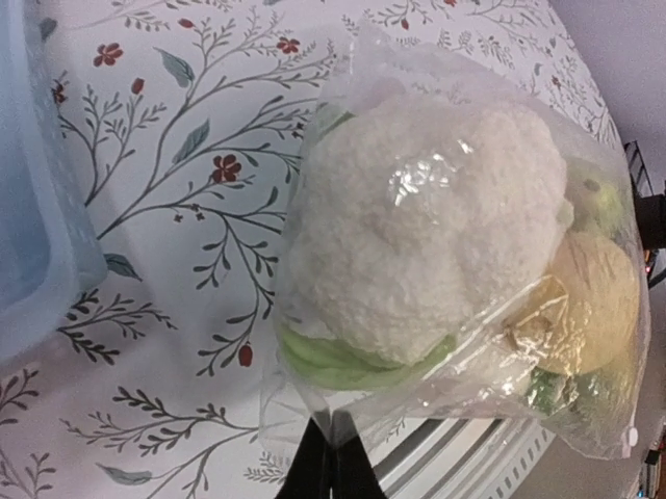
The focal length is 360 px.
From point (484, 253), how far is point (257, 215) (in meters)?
0.112

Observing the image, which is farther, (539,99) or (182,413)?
(539,99)

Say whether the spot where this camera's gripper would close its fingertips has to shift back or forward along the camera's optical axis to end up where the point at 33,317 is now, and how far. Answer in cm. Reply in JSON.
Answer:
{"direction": "back", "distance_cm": 3.3}

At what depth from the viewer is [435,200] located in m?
0.092

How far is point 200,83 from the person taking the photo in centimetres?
16.6

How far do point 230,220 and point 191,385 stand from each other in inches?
3.18

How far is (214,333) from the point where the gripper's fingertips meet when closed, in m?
0.084

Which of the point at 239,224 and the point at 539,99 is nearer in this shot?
the point at 239,224

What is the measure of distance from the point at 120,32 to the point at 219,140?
9.2 centimetres

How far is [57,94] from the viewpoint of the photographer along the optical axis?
13.5 cm

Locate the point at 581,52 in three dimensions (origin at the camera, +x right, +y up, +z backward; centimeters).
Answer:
(37.6, 28.8, -38.4)

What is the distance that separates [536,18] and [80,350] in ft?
1.750

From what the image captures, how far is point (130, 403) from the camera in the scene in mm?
136

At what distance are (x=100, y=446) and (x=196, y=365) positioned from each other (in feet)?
0.220

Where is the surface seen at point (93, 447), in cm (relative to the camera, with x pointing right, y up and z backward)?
(-11.3, -9.7, -12.5)

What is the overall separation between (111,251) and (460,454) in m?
0.245

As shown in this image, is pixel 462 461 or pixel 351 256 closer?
pixel 351 256

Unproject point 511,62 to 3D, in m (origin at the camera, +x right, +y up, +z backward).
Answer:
(0.174, 0.174, -0.279)

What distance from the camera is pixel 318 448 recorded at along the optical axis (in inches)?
2.85

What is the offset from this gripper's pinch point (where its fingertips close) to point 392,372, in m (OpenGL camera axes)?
(0.018, 0.015, -0.002)

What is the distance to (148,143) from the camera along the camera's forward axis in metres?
0.153

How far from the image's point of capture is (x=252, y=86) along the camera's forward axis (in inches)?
6.97

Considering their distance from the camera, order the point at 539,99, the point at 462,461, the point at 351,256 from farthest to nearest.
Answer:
the point at 539,99
the point at 462,461
the point at 351,256

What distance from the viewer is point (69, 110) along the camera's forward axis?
0.137m

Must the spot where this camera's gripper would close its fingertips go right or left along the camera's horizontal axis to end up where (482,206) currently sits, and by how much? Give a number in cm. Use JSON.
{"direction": "right", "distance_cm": 4.3}

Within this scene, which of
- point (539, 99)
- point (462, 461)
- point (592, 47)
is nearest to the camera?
point (462, 461)

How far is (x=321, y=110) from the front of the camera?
7.48 inches
